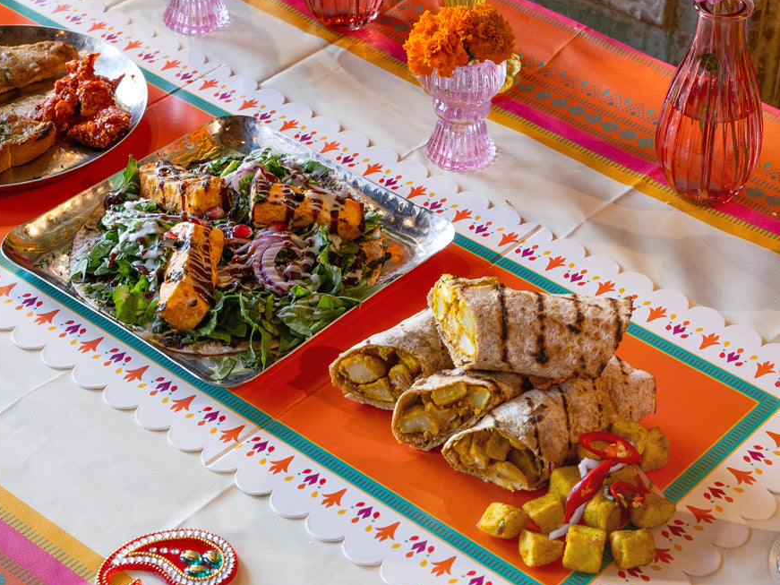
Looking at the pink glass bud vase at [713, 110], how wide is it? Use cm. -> Probably around 6.7 centimeters.
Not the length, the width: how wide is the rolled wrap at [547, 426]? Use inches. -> Maybe 1.9 inches.
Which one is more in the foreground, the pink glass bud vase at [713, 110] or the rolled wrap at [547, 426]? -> The nearer one is the rolled wrap.
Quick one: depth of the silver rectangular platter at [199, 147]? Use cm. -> About 132.5 centimeters from the camera.
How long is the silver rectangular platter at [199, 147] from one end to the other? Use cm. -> Approximately 30.5 centimeters.
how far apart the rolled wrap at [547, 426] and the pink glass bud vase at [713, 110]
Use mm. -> roughly 300 millimeters
